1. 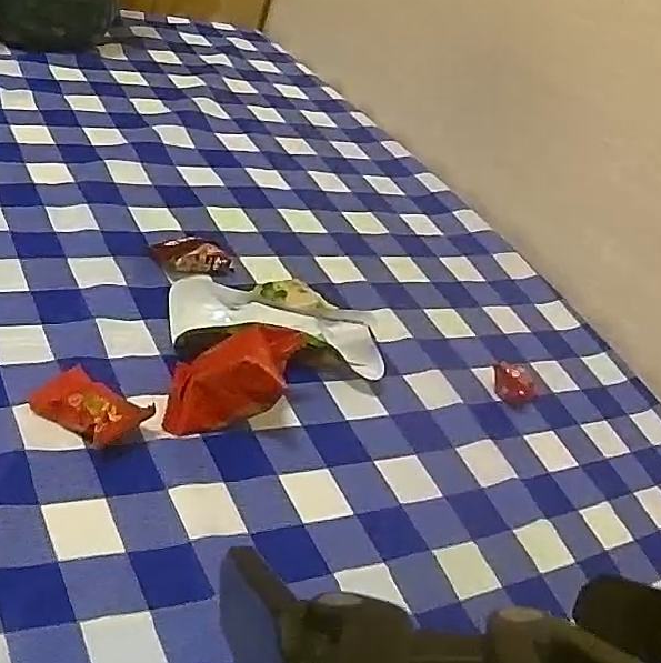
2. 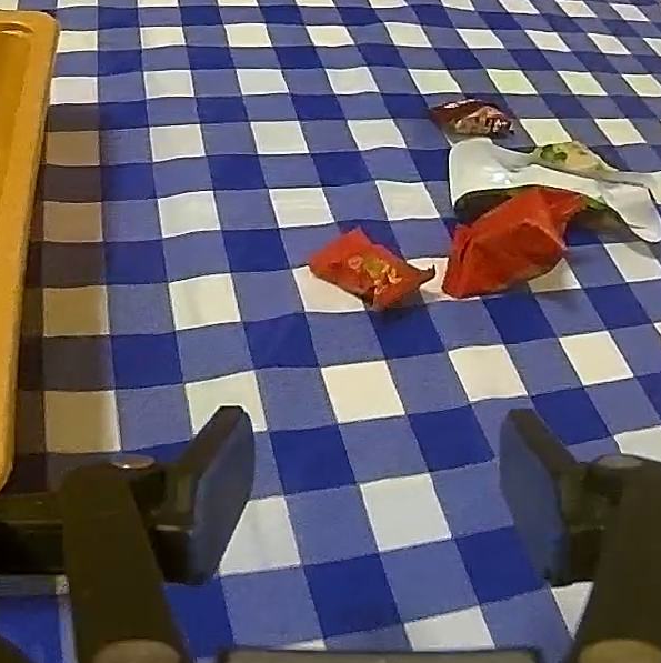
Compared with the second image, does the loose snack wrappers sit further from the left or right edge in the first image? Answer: right
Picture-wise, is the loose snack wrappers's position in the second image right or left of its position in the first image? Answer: right
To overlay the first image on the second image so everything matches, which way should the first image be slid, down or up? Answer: up
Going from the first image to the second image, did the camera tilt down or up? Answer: down
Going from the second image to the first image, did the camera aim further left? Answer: no
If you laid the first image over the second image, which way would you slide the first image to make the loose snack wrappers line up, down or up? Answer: up
